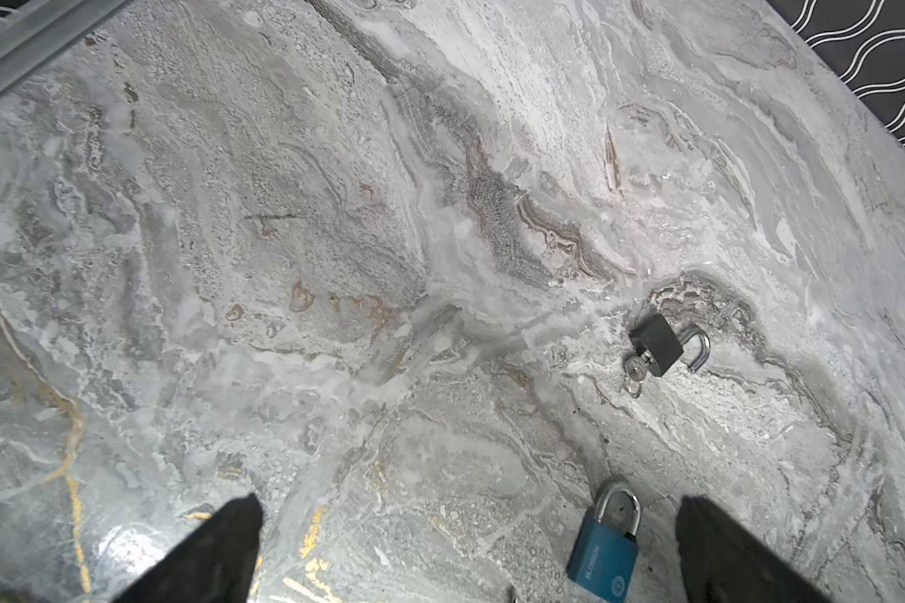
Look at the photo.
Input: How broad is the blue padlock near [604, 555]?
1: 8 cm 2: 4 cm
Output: 2
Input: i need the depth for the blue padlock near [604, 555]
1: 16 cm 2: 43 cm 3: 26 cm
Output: 3
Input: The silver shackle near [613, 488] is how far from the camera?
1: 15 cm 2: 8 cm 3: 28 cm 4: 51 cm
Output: 3
